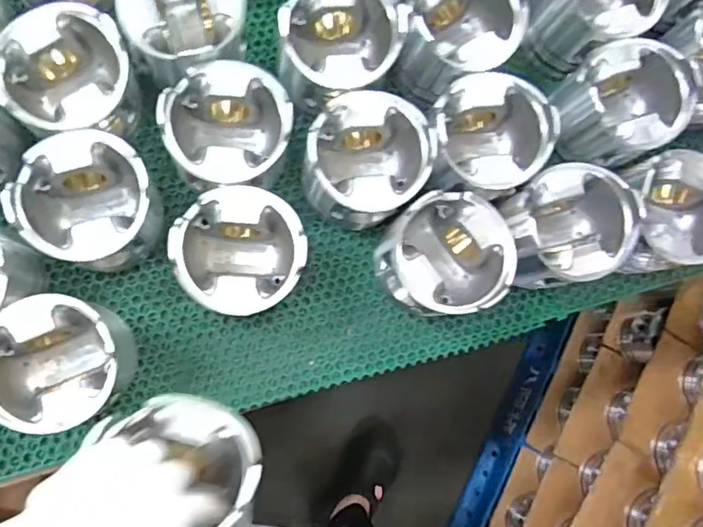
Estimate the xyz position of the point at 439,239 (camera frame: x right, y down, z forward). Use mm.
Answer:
(86, -22, 543)

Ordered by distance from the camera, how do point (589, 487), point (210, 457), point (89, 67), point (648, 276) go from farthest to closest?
point (589, 487) > point (648, 276) > point (89, 67) > point (210, 457)

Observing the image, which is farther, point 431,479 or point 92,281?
point 431,479

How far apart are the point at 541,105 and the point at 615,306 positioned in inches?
27.22

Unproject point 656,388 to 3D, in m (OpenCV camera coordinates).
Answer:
(0.523, 0.219, 0.956)

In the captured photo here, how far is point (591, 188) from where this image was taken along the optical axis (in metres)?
0.550

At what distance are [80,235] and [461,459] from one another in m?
1.042

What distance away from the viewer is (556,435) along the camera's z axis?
1.082 m

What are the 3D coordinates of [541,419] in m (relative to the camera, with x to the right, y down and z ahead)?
(0.389, 0.325, 1.122)

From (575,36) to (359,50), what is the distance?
0.740ft

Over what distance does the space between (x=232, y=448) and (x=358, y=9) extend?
1.349 feet

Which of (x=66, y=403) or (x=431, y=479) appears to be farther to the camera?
(x=431, y=479)

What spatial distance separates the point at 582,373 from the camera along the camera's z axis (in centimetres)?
110.4

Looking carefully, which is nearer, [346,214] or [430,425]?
[346,214]

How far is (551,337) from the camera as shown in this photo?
1.228 meters

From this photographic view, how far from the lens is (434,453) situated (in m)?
1.220

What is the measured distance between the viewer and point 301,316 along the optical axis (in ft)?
1.811

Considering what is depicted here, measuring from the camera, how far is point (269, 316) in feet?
1.797

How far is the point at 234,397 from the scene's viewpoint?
20.75 inches

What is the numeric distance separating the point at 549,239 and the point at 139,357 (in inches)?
17.27

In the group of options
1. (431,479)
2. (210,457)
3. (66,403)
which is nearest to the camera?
(210,457)

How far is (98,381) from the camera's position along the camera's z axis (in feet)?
1.421

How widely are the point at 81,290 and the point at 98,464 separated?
0.250 metres
